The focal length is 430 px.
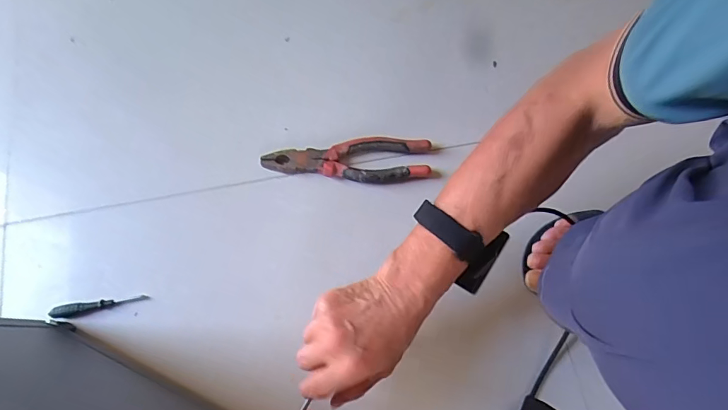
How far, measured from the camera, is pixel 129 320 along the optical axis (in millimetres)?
468

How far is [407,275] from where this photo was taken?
0.39 meters

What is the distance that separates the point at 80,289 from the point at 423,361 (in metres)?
0.39

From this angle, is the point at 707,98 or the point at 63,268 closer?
the point at 707,98

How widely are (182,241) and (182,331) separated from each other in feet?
0.34

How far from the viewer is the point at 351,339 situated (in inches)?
14.45

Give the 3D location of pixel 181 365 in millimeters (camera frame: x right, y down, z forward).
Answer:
(-193, 170, 455)

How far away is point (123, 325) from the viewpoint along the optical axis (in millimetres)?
466

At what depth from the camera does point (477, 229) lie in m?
0.37

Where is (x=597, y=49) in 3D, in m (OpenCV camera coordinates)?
(0.178, -0.118, 0.328)

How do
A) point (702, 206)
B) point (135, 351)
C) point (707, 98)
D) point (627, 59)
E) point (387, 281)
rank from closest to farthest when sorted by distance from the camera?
point (702, 206) → point (707, 98) → point (627, 59) → point (387, 281) → point (135, 351)

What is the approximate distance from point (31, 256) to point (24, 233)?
0.103 feet

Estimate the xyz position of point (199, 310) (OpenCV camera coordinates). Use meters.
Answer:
(-0.184, 0.118, 0.480)

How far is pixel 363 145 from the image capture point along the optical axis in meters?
0.52

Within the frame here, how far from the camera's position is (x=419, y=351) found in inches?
18.88

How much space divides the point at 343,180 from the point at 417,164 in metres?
0.10

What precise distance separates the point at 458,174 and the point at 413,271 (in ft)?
0.31

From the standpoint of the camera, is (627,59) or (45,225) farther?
(45,225)

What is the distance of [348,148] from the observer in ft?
1.71

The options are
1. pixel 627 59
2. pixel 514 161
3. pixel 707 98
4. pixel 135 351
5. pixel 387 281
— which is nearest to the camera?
pixel 707 98

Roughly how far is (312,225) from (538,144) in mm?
275

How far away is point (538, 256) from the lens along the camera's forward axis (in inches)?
18.67
